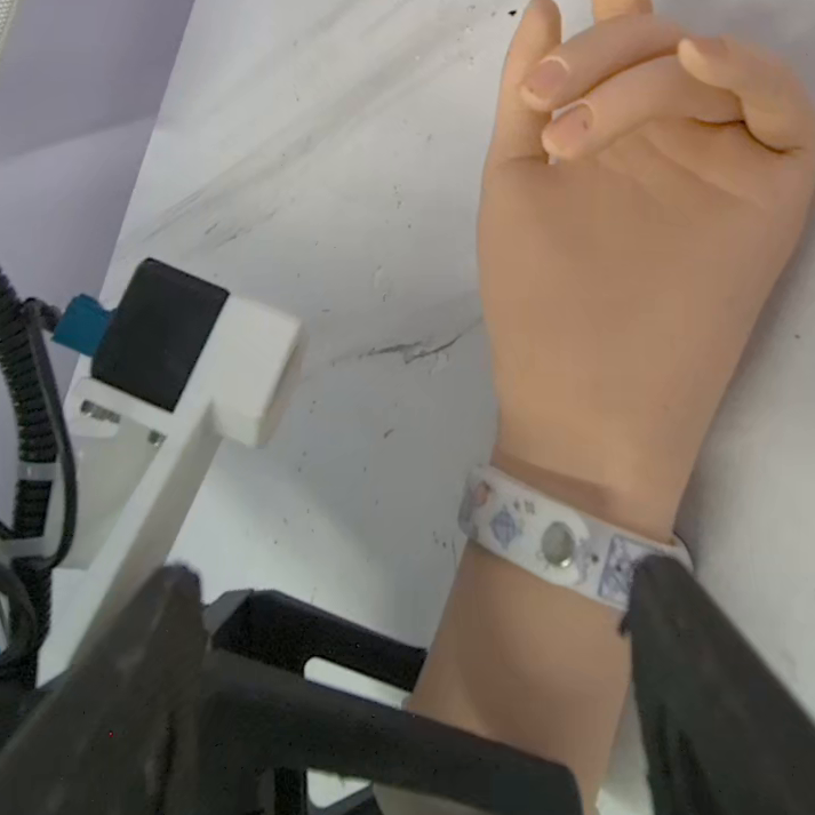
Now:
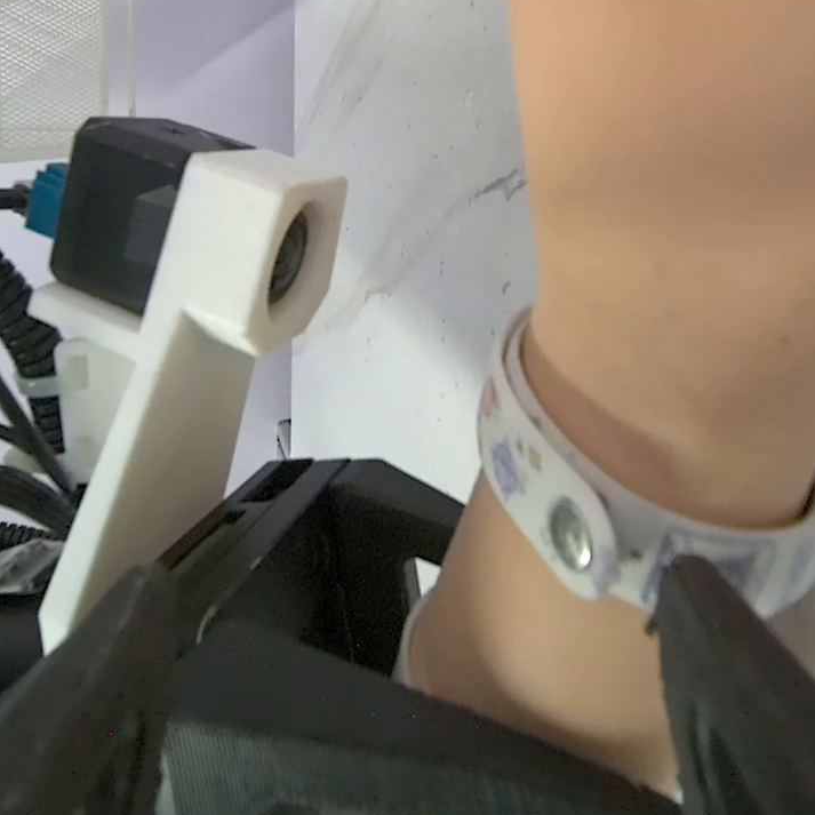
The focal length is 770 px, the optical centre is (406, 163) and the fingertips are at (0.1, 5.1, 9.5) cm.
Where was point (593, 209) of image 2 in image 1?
[548, 362]
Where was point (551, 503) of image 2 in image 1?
[544, 532]
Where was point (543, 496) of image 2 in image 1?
[538, 530]
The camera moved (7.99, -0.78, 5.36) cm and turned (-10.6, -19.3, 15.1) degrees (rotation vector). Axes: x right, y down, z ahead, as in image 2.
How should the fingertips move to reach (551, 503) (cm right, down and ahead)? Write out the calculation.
In image 1: (544, 532)
Lens distortion: small
Corrected for the turn = (544, 532) rotated by (10.6, 19.3, -15.1) degrees = (903, 323)
Disparity in x = 903 - 551 = 352 px
Pixels from centre = 903 - 406 = 497 px
Depth = (focal length * move right - pixels from centre * move ahead) / disparity = (770 * 7.99 - 497 * 5.36) / 352 = (6152.3 - 2663.92) / 352 = 3488.38 / 352 = 9.9 cm
Right of the camera ≈ 1.9 cm
Down from the camera ≈ 4.1 cm
From the fingertips = (right, down, depth) - fingertips = (1.9, 4.1, 9.9) - (0.1, 5.1, 9.5) = (1.8, -1.0, 0.4) cm
Between the fingers? maybe
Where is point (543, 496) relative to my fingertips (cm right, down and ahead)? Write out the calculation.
In image 1: (538, 530)
Lens distortion: small
Corrected for the turn = (538, 530) rotated by (10.6, 19.3, -15.1) degrees = (896, 322)
Disparity in x = 896 - 543 = 353 px
Pixels from centre = 896 - 406 = 490 px
Depth = (focal length * move right - pixels from centre * move ahead) / disparity = (770 * 7.99 - 490 * 5.36) / 353 = (6152.3 - 2626.4) / 353 = 3525.9 / 353 = 10.0 cm
Right of the camera ≈ 1.8 cm
Down from the camera ≈ 4.0 cm
From the fingertips = (right, down, depth) - fingertips = (1.8, 4.0, 10.0) - (0.1, 5.1, 9.5) = (1.7, -1.1, 0.5) cm
Between the fingers? maybe
